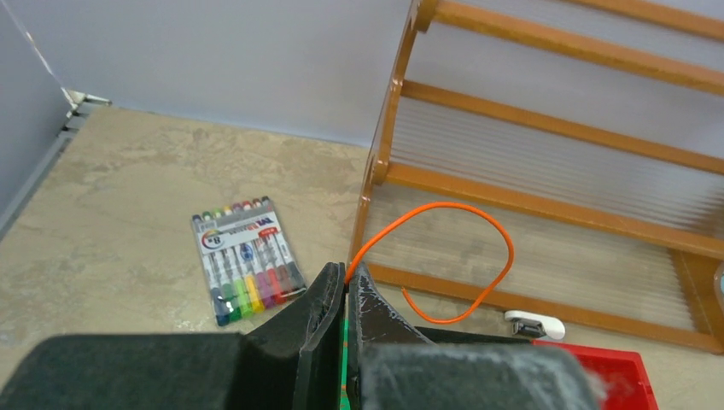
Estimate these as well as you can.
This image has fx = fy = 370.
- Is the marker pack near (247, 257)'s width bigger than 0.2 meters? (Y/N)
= N.
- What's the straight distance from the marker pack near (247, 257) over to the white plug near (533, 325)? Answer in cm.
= 34.5
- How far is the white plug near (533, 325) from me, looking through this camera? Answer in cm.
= 43.3
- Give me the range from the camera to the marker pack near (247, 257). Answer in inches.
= 16.6
